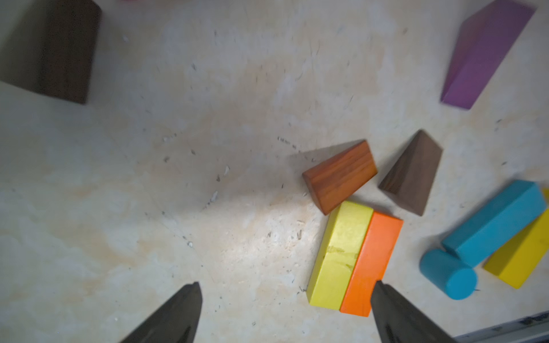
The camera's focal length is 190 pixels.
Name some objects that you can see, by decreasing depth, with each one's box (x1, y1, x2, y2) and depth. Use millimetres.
- orange block: [340, 212, 403, 317]; 157 mm
- blue cylinder: [420, 249, 478, 300]; 156 mm
- yellow block: [307, 201, 373, 310]; 152 mm
- dark brown wooden block: [379, 130, 442, 216]; 149 mm
- reddish-brown wooden block: [303, 140, 377, 215]; 137 mm
- purple block: [441, 0, 536, 110]; 135 mm
- dark brown wooden block: [39, 0, 102, 104]; 111 mm

